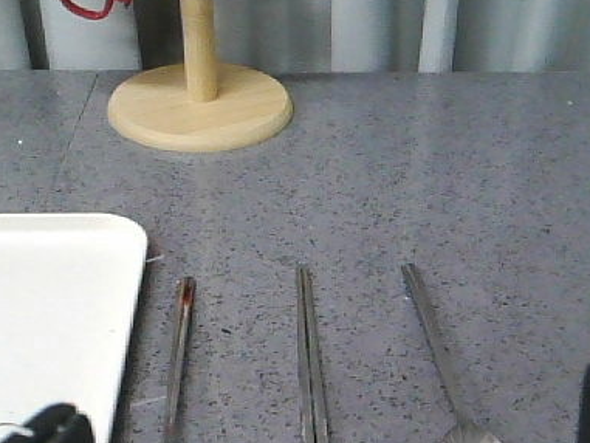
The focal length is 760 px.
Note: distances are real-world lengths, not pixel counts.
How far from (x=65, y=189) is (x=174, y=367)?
20.2cm

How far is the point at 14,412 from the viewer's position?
0.37 m

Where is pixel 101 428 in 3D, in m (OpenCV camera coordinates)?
(-0.088, 0.095, 0.352)

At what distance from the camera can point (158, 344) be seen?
409 millimetres

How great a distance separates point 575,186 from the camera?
55.3 centimetres

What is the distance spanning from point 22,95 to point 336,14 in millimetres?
284

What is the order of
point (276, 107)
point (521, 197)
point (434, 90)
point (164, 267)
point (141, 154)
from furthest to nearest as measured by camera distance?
1. point (434, 90)
2. point (276, 107)
3. point (141, 154)
4. point (521, 197)
5. point (164, 267)

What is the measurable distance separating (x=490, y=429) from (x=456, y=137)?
306mm

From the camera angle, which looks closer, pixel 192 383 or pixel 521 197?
pixel 192 383

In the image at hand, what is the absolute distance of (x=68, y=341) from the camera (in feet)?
1.33

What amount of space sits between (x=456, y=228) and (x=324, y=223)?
8.8 centimetres

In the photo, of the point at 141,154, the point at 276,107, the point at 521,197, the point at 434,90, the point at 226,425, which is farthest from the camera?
the point at 434,90

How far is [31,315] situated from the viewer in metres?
0.42

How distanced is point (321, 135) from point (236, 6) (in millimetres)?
171

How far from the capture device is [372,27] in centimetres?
70.6

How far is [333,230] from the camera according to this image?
0.50 meters

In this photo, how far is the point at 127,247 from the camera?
47.2cm

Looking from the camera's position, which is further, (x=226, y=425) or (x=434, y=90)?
(x=434, y=90)

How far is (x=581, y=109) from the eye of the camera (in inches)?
26.08

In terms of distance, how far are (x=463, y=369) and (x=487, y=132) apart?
28.0 centimetres

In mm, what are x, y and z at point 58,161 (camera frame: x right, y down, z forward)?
(-172, -43, 568)

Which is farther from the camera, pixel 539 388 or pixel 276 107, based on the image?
pixel 276 107

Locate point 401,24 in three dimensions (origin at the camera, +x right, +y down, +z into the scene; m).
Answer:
(0.101, -0.185, 0.720)
